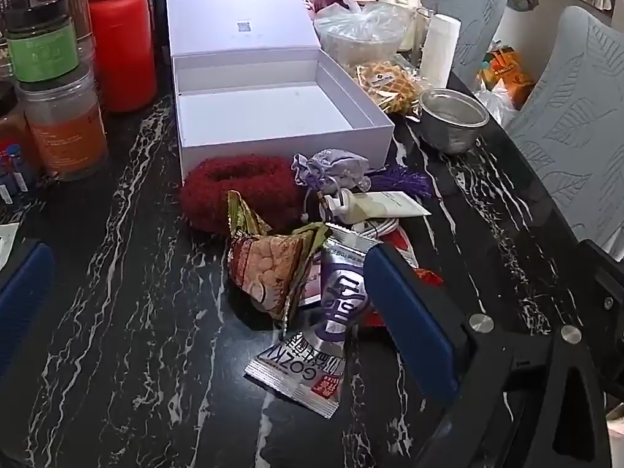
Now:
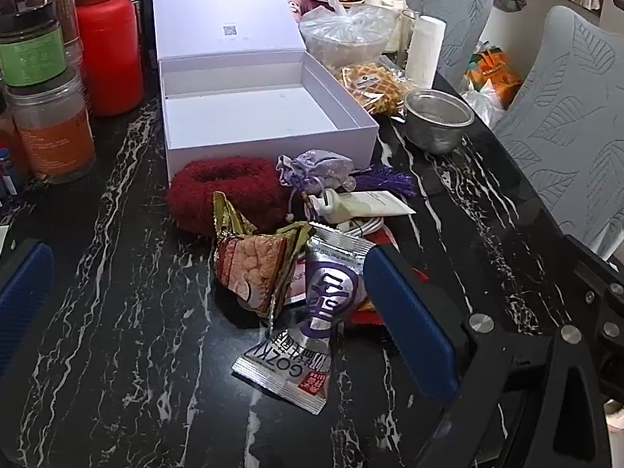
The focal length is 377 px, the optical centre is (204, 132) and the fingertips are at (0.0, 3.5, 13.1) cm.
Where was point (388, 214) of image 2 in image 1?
[403, 216]
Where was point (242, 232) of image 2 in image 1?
[257, 232]
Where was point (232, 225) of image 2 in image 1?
[247, 225]
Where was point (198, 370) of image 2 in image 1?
[210, 371]
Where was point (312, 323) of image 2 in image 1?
[327, 326]
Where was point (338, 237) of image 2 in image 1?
[353, 238]
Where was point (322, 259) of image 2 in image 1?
[338, 260]
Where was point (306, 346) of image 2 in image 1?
[321, 349]
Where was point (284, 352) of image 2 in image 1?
[298, 355]
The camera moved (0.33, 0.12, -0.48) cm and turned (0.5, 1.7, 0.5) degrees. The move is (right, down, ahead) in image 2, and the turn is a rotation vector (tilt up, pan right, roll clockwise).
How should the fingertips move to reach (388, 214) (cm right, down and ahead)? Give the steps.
Same point in image 1: (403, 216)
Lens distortion: too large to triangulate
Depth by eye ≈ 30.1 cm
Right of the camera ≈ 16.4 cm
Down from the camera ≈ 7.3 cm
From the fingertips = (right, down, depth) − fingertips = (16.4, 7.3, 30.1) − (0.0, 3.5, 13.1) = (16.4, 3.8, 17.0) cm
Would closing now pinch that exact spot? no
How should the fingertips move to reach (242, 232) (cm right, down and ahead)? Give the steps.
Same point in image 1: (257, 232)
Lens distortion: small
Without the rotation = (257, 232) rotated by (-0.5, -1.7, -0.5) degrees = (247, 235)
Disparity in x = 247 − 242 = 5 px, too small to triangulate
Depth by eye ≈ 27.6 cm
Right of the camera ≈ 2.9 cm
Down from the camera ≈ 7.5 cm
From the fingertips = (right, down, depth) − fingertips = (2.9, 7.5, 27.6) − (0.0, 3.5, 13.1) = (2.9, 4.0, 14.5) cm
Would closing now pinch that exact spot? no
